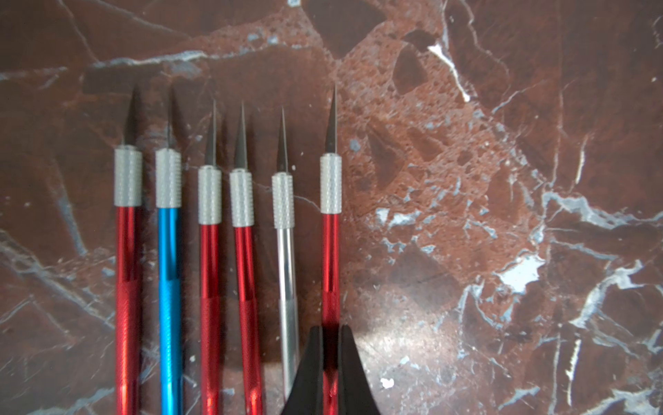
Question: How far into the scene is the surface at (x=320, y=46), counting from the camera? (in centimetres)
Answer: 9cm.

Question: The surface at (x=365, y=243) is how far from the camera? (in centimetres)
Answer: 10cm.

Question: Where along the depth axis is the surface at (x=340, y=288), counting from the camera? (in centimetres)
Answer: 10cm.

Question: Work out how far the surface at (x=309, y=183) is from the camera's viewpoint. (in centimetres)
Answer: 10cm.

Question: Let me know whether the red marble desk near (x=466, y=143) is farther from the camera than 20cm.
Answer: Nope.

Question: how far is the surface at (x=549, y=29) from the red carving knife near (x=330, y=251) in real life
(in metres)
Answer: 0.13m.

